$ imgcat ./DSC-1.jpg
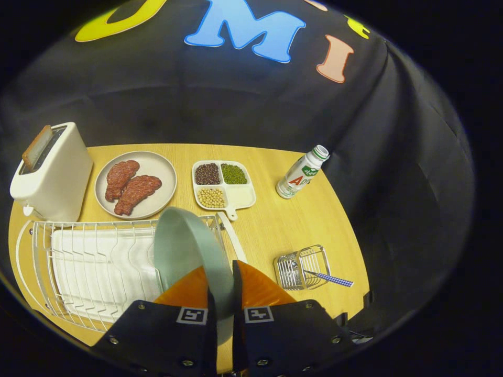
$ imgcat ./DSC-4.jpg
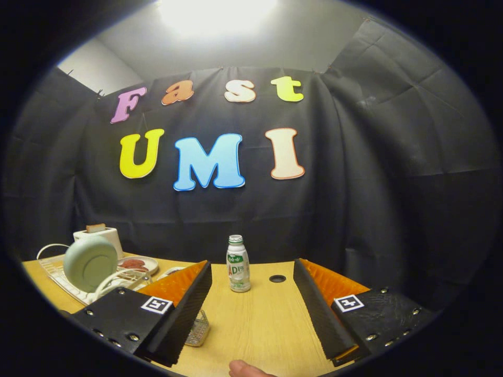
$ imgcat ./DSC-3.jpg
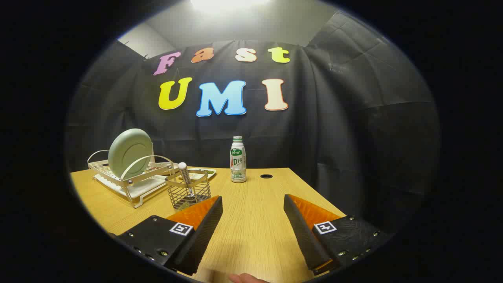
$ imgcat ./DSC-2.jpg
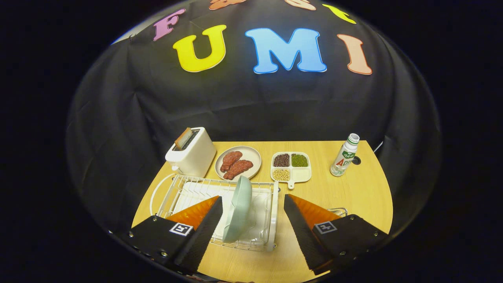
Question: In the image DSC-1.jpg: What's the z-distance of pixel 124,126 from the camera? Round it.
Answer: Seen from the camera, pixel 124,126 lies at a depth of 16 in.

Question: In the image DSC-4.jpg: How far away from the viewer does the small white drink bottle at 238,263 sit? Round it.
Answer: The distance from the camera to the small white drink bottle at 238,263 is 16 in.

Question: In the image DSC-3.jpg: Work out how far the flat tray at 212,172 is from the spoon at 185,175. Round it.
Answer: The segment joining the flat tray at 212,172 and the spoon at 185,175 has a length of 16 in.

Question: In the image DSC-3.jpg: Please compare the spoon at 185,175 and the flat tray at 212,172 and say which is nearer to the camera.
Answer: Of the spoon at 185,175 and the flat tray at 212,172, the lower depth value goes to the spoon.

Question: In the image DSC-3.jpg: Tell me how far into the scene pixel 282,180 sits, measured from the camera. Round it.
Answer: The camera is separated from pixel 282,180 by 20 in.

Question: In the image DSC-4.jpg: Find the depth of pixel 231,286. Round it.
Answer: Pixel 231,286 lies at roughly 16 in from the camera.

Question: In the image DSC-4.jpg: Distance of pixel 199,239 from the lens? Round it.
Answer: Pixel 199,239 has a depth from the camera of 30 in.

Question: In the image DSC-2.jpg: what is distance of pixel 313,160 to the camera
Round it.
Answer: The camera is separated from pixel 313,160 by 20 in.

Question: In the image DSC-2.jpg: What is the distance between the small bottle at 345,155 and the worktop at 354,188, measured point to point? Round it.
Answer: In the real scene, the small bottle at 345,155 and the worktop at 354,188 are separated by 7 in, point to point.

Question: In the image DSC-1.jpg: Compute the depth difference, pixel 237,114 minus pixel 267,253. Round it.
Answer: Compared with pixel 267,253, pixel 237,114 is farther from the lens by 7 in.

